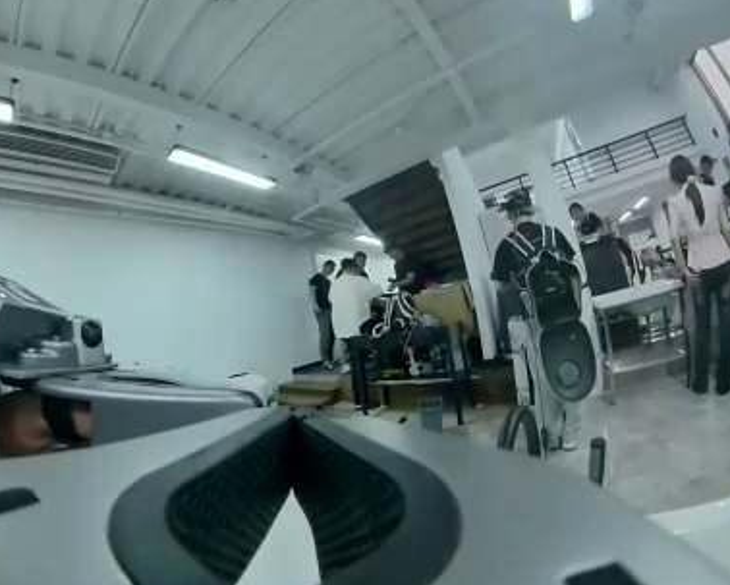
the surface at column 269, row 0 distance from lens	1.12 m
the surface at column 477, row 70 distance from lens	2.13 m
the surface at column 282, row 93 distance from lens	1.92 m
